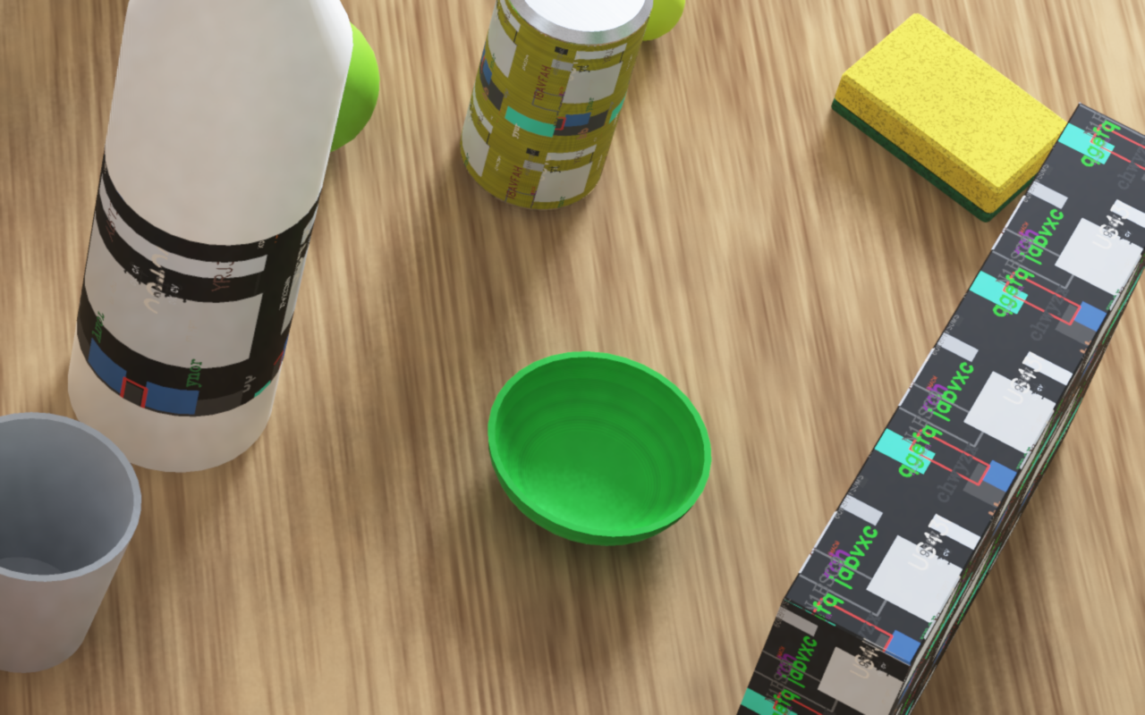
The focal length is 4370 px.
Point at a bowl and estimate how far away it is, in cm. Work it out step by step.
Location: (597, 448)
Edge pixels: (488, 448), (710, 448)
Apparent span = 710 - 488 = 222 px
True span ≈ 9.6 cm
Distance from the camera = focal length × true span / apparent span = 4370 × 9.6 / 222 = 189.0 cm
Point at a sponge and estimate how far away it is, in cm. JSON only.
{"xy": [948, 116], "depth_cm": 200.8}
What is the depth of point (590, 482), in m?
1.869
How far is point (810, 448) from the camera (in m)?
1.908
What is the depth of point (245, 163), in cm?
167.7
